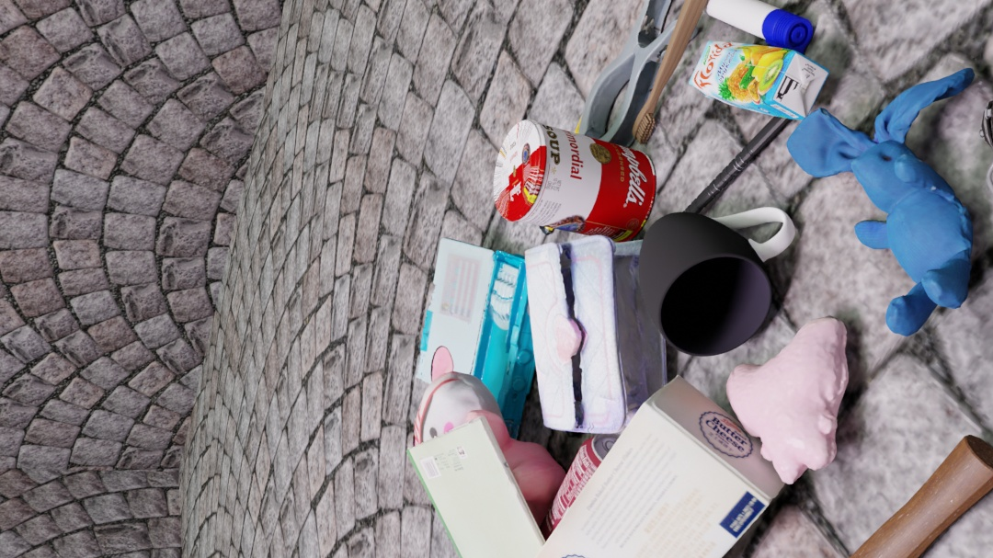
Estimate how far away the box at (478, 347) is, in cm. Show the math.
Opposite edges: (441, 239), (516, 436)
Actual size ≈ 23.6 cm
Apparent size = √((516 - 441)² + (436 - 239)²) = 211 px
Focal length ≈ 840 px
Distance = focal length × actual size / apparent size = 840 × 23.6 / 211 = 94.0 cm
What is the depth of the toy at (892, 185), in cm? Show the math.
Opposite edges: (909, 88), (909, 336)
Actual size ≈ 13.9 cm
Apparent size = 336 - 88 = 248 px
Distance = focal length × actual size / apparent size = 840 × 13.9 / 248 = 47.1 cm
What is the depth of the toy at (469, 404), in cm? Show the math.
Opposite edges: (426, 391), (548, 513)
Actual size ≈ 16.7 cm
Apparent size = √((548 - 426)² + (513 - 391)²) = 173 px
Distance = focal length × actual size / apparent size = 840 × 16.7 / 173 = 81.1 cm
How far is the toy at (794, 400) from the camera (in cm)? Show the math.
Opposite edges: (794, 336), (793, 483)
Actual size ≈ 9.4 cm
Apparent size = √((794 - 793)² + (483 - 336)²) = 147 px
Distance = focal length × actual size / apparent size = 840 × 9.4 / 147 = 53.7 cm
